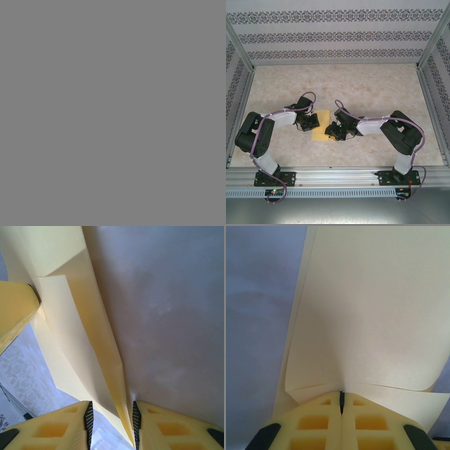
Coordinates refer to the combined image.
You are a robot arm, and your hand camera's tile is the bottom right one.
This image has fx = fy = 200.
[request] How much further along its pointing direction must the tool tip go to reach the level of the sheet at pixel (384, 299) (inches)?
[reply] 0.5 inches
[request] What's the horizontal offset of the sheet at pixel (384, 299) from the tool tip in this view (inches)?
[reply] right 0.7 inches
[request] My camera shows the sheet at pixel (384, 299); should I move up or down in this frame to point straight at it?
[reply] up
